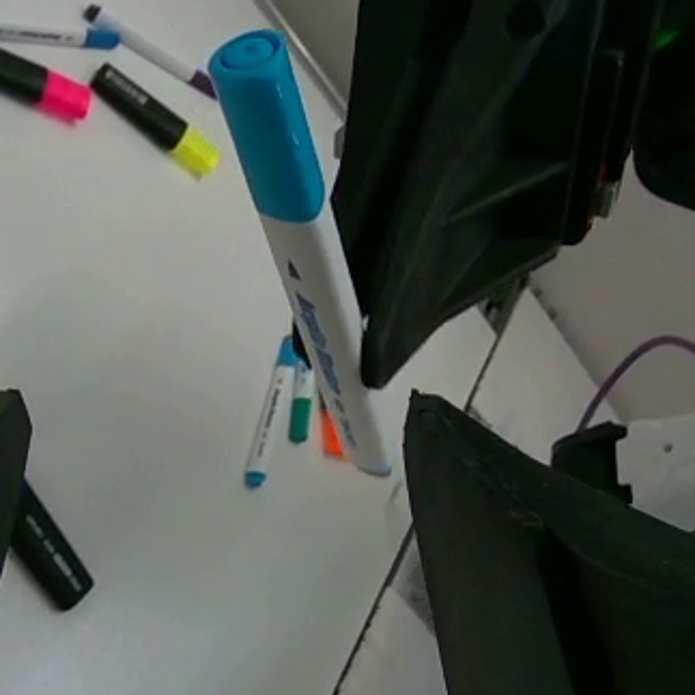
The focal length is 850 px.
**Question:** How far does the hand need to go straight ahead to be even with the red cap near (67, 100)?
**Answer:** 37.2 cm.

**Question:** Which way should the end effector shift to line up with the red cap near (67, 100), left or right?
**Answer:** Left.

